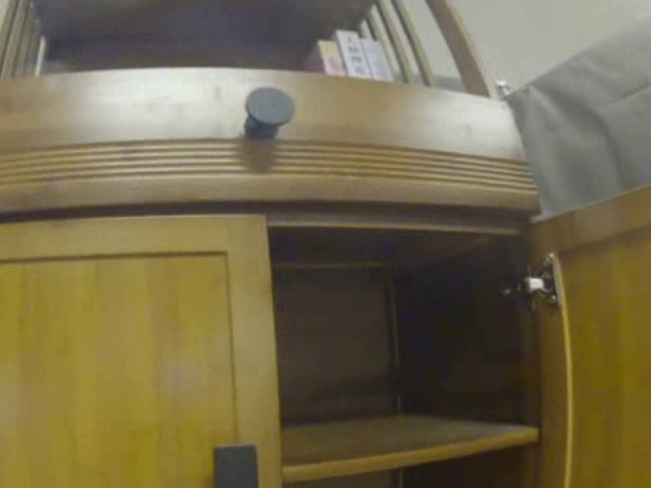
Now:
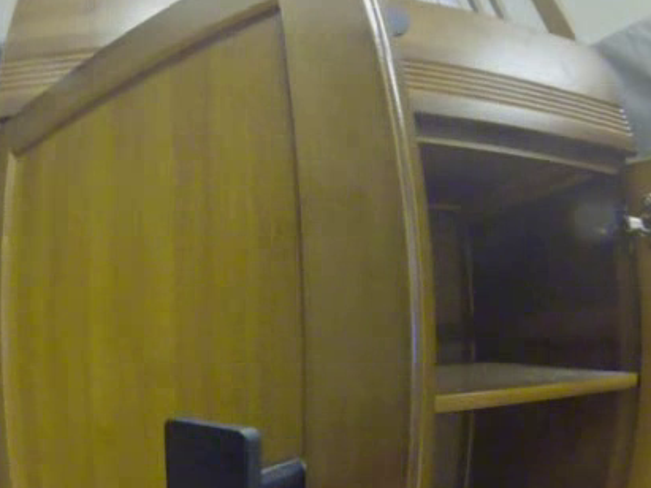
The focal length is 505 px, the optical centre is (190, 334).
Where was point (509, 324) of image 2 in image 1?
[427, 376]
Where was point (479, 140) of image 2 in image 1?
[368, 218]
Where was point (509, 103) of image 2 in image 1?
[401, 178]
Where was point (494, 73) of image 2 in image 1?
[390, 147]
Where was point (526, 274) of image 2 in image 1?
[441, 330]
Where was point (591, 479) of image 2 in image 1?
out of view
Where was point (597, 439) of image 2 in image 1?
out of view
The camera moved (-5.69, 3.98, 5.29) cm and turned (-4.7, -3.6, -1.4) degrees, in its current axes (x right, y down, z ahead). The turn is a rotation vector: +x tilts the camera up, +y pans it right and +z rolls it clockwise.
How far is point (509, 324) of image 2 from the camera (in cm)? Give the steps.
Same point in image 1: (427, 376)
Lens distortion: too large to triangulate
Depth: about 58.9 cm
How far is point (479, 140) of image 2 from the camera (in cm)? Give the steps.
Same point in image 1: (368, 218)
Lens distortion: too large to triangulate
Depth: about 35.3 cm
